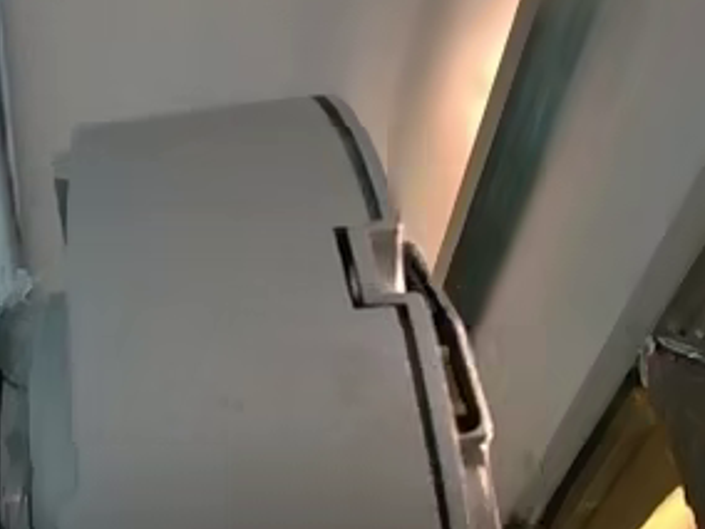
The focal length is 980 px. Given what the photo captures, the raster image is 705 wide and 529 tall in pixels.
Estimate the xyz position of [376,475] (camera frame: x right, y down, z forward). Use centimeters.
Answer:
(0.2, 1.7, 7.8)

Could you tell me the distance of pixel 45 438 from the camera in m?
0.081

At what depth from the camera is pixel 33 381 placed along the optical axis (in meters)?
0.084

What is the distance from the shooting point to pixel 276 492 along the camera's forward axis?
0.251 ft

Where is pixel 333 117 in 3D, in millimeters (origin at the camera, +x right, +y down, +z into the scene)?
(-2, -15, 103)

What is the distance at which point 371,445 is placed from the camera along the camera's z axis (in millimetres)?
79

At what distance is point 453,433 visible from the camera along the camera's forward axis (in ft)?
0.264

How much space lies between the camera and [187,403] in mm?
78

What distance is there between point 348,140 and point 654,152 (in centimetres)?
80.7

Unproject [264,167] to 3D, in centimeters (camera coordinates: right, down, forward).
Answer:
(-0.9, -0.9, 9.5)

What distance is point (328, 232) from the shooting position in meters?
0.089

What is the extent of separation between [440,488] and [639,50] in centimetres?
82.7

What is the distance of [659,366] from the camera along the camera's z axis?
4.33 inches

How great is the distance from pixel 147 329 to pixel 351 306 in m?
0.017

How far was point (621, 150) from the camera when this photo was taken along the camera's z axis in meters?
0.882

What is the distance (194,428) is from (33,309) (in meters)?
0.025
